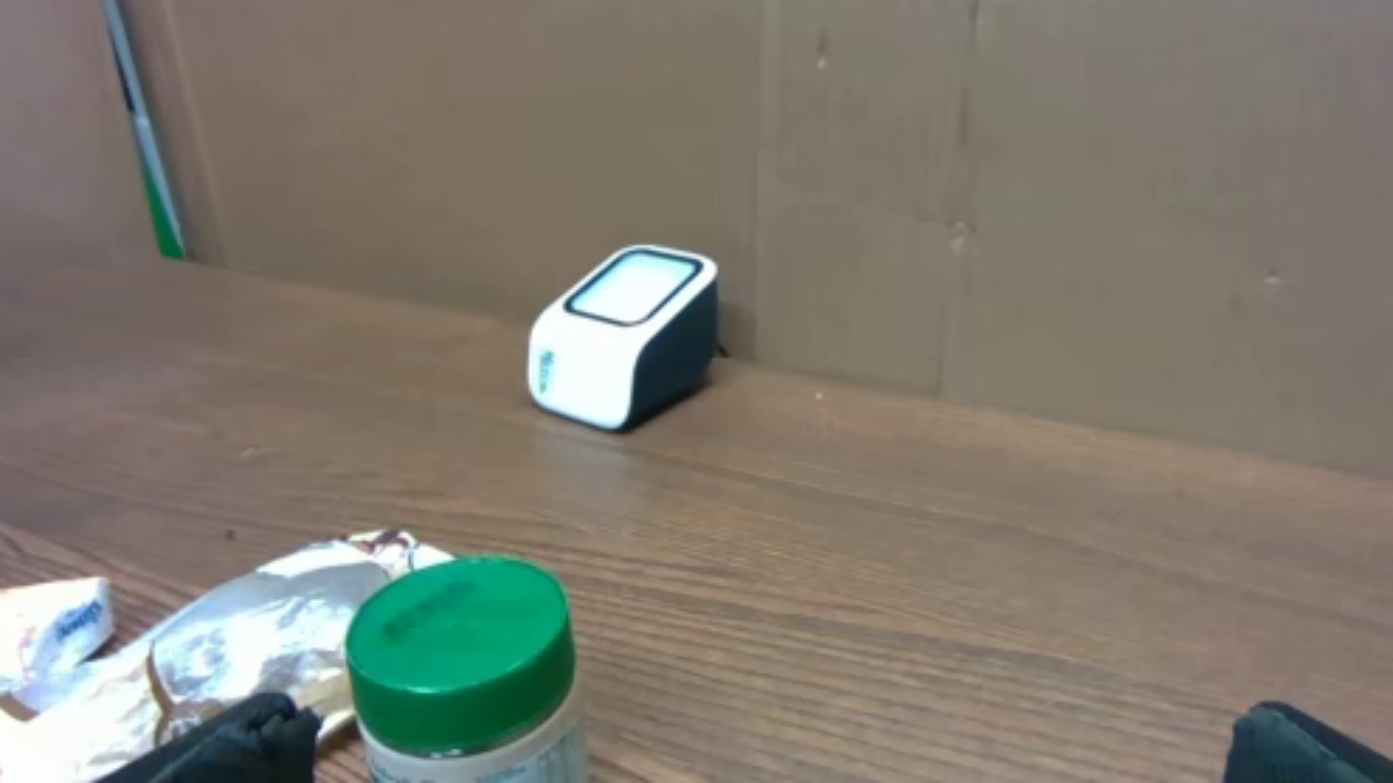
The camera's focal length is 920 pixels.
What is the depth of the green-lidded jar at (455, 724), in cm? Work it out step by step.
Physical size ≈ 6.0 cm
Opposite edges: (365, 739), (576, 704)
Size in the image = √((576 − 365)² + (739 − 704)²) = 214 px
Depth = focal length × physical size ÷ size in the image = 920 × 6.0 ÷ 214 = 25.8 cm
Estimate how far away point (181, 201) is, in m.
0.977
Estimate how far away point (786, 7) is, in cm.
59.8
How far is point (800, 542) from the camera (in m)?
0.474
